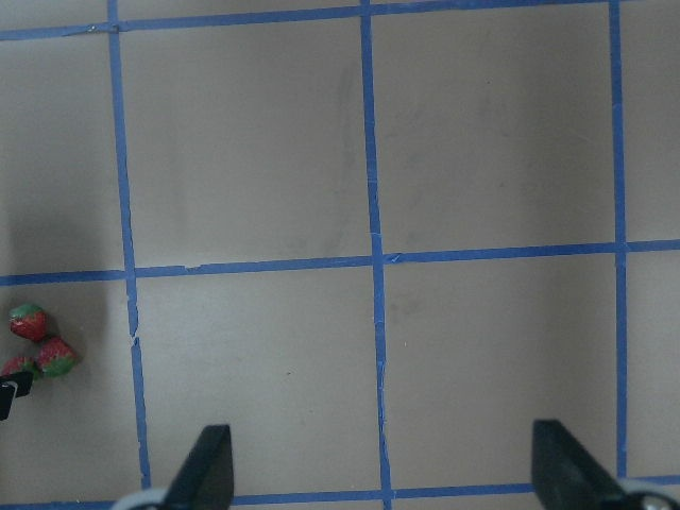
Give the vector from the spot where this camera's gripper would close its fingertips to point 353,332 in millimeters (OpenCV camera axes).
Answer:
(-1, 17, 327)

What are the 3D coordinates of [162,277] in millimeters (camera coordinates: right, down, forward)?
(-177, 21, 486)

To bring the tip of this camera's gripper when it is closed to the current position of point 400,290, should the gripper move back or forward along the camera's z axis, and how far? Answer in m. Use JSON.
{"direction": "forward", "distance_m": 0.324}

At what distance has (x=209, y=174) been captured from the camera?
479 mm

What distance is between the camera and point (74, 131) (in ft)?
1.565

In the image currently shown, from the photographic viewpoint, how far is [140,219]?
482 millimetres

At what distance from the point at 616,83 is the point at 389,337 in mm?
327

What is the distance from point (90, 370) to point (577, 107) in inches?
21.30

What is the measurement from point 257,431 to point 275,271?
0.535 ft

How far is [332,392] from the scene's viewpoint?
0.492 meters

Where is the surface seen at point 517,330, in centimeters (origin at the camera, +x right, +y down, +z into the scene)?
(17.4, 7.3, 48.6)

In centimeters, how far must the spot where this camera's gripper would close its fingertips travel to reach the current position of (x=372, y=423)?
35.1

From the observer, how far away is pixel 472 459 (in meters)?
0.495

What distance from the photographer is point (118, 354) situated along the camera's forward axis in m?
0.491

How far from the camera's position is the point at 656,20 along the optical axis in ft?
1.519

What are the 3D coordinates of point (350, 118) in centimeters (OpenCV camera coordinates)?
(0.8, -13.3, 47.4)

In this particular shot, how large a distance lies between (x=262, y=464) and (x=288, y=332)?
0.139 metres

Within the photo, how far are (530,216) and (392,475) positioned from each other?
29.2cm

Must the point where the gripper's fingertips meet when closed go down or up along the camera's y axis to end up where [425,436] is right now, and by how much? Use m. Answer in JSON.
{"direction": "down", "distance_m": 0.122}

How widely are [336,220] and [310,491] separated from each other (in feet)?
0.902

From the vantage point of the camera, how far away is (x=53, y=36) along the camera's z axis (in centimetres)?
47.1

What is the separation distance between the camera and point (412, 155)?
0.476m
